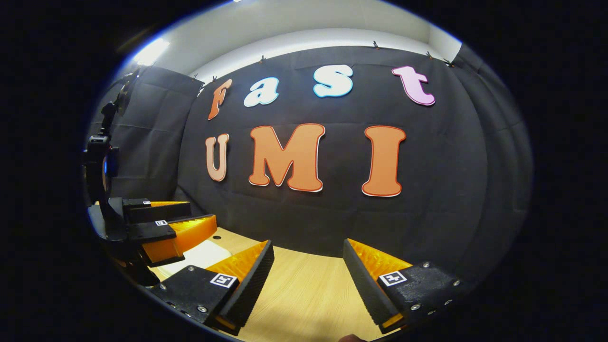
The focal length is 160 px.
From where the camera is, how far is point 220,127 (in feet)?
2.547

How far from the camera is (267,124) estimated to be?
654 millimetres

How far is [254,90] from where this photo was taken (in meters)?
0.688

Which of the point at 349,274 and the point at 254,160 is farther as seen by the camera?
the point at 254,160

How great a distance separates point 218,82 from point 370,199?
130.6 centimetres

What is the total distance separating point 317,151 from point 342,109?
21.9 centimetres

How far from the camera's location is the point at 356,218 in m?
0.559

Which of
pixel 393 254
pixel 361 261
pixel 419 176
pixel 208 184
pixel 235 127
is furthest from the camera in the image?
pixel 208 184

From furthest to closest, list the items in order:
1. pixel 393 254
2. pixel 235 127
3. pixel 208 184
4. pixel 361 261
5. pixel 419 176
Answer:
pixel 208 184 → pixel 235 127 → pixel 393 254 → pixel 419 176 → pixel 361 261

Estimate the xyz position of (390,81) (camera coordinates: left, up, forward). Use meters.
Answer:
(-0.363, 0.456, 0.452)

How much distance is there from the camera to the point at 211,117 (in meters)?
0.820

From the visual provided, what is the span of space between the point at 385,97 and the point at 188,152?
132.2 centimetres

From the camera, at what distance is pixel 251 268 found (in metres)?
0.089

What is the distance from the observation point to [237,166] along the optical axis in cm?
73.4

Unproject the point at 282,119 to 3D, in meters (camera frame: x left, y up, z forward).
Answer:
(0.102, 0.280, 0.627)

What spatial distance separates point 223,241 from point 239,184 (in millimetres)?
381

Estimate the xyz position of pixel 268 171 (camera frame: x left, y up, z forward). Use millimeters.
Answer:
(166, 21, 672)

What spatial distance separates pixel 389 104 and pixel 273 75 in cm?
60.4

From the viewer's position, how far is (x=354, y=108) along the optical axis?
522mm

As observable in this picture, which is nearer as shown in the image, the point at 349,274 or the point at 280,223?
the point at 349,274

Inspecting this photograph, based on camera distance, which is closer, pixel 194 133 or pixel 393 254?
pixel 393 254

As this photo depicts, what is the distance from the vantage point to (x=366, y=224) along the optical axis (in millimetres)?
548

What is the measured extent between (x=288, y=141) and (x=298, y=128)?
0.072 m
